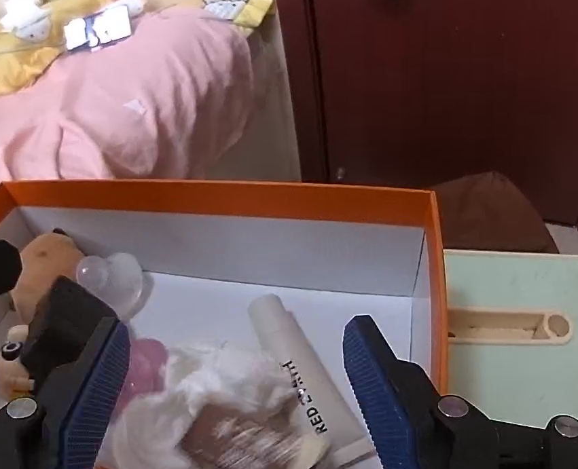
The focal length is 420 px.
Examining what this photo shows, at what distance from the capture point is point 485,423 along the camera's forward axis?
72 millimetres

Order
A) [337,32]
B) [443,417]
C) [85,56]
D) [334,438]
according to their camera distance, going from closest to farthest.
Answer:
[443,417]
[334,438]
[85,56]
[337,32]

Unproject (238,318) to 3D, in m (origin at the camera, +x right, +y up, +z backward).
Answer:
(-0.025, -0.042, -0.207)

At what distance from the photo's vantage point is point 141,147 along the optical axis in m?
0.49

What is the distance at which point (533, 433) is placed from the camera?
7.3cm

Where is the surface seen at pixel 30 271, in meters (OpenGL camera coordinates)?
(-0.142, -0.022, -0.200)

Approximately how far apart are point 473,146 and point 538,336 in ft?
2.48

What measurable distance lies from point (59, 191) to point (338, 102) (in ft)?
2.53

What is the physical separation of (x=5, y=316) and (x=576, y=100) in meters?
0.94

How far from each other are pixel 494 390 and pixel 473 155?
31.41 inches

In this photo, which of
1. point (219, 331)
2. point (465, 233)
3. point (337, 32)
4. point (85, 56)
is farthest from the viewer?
point (337, 32)

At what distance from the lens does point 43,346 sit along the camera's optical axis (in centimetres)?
15.2

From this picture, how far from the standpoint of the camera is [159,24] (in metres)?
0.67

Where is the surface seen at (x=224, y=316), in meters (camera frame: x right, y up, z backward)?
(-0.032, -0.042, -0.208)

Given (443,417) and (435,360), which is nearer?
(443,417)

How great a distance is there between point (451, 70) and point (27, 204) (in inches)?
30.54

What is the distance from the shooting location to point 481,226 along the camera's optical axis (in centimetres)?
62.3

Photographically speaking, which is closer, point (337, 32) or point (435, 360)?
point (435, 360)

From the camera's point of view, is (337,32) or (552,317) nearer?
(552,317)

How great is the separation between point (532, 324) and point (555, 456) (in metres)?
0.14

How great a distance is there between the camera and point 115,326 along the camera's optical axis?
10.5cm

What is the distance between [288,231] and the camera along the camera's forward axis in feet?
0.62

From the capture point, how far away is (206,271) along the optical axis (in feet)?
0.72
